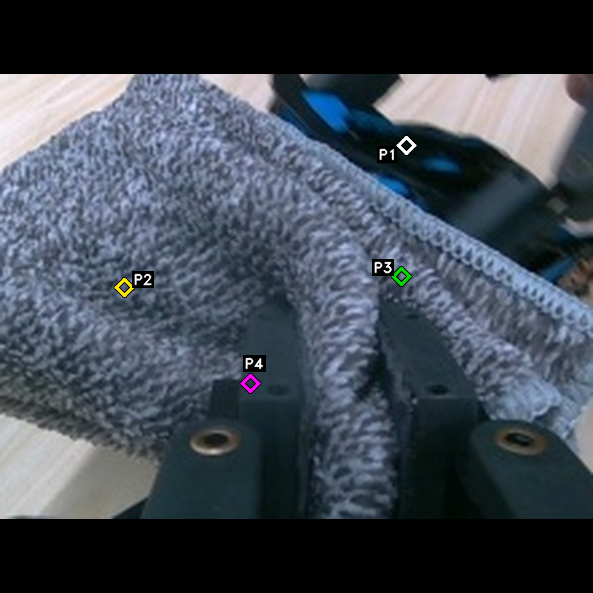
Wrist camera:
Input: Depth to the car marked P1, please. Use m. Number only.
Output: 0.167
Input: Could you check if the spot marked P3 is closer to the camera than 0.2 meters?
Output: yes
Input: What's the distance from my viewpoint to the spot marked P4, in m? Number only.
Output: 0.079
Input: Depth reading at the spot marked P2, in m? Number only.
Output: 0.115
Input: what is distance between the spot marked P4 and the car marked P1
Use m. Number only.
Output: 0.110
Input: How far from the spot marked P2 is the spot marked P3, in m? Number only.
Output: 0.055
